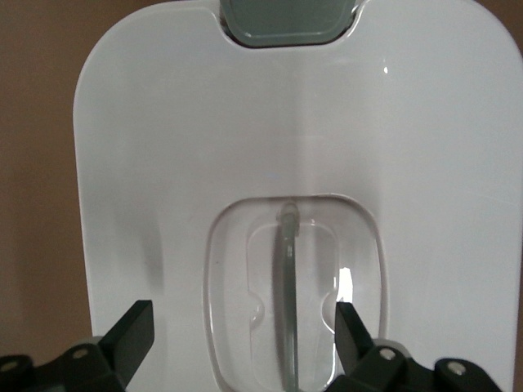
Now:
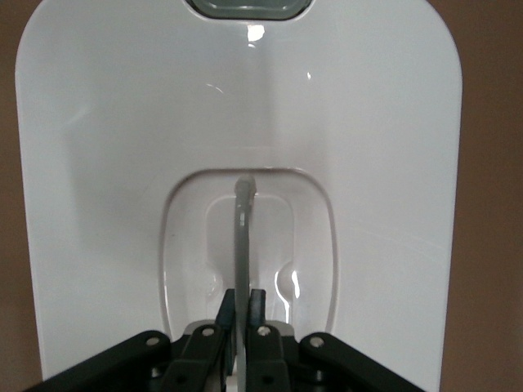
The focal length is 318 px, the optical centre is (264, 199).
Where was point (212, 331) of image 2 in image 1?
on the gripper
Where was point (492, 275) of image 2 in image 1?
out of view
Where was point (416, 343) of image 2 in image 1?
out of view
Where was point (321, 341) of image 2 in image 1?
on the gripper
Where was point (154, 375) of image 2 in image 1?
on the gripper
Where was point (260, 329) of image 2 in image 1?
on the gripper
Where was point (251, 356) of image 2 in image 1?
on the gripper
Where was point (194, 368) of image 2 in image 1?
on the gripper
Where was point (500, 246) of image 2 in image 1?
out of view
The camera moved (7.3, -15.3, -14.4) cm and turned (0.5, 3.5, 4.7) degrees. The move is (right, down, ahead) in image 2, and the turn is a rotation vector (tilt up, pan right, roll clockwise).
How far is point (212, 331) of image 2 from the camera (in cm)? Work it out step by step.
Match in image 1: it moves with the camera, so can't triangulate
Depth ≈ 11.8 cm
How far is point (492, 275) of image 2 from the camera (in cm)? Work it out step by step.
Match in image 1: out of view, so can't triangulate
Depth ≈ 44.2 cm
